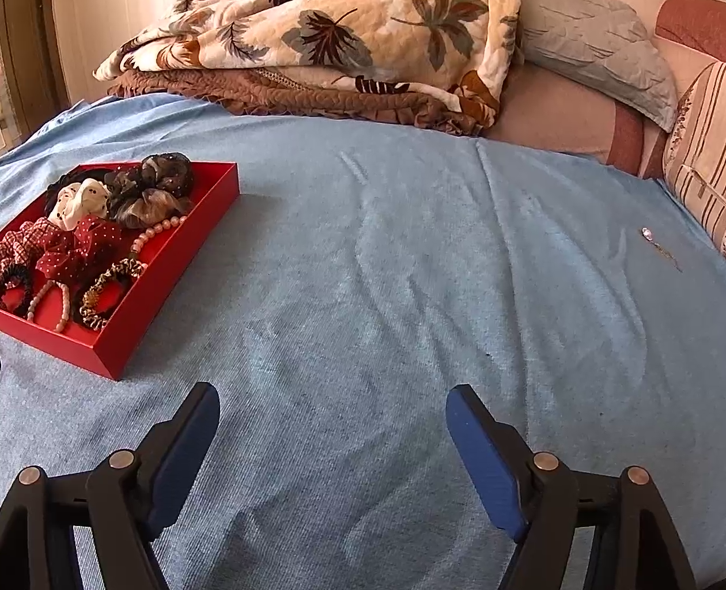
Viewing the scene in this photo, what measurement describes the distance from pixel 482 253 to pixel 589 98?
1.590 feet

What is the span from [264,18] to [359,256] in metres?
0.51

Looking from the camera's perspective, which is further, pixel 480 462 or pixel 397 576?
pixel 397 576

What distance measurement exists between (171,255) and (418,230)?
0.693ft

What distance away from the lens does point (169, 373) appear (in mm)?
186

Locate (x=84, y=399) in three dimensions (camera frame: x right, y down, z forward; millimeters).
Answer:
(-170, 66, 161)

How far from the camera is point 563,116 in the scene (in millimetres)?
507

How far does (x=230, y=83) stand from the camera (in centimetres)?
52.4

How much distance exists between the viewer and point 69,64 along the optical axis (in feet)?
2.26

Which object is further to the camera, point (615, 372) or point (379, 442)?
point (615, 372)

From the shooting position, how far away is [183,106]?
509 millimetres

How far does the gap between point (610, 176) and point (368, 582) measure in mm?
660

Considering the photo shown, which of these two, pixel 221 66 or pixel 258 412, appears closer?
pixel 258 412

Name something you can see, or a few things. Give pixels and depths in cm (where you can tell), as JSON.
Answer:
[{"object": "folded leaf-print quilt", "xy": [339, 27], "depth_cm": 42.5}, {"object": "small silver pendant", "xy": [650, 235]}]

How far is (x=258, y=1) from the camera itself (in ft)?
1.49

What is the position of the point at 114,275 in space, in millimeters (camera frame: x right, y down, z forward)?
(-183, -15, 216)

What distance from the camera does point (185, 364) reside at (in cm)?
19.3

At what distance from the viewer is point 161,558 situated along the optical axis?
112 mm
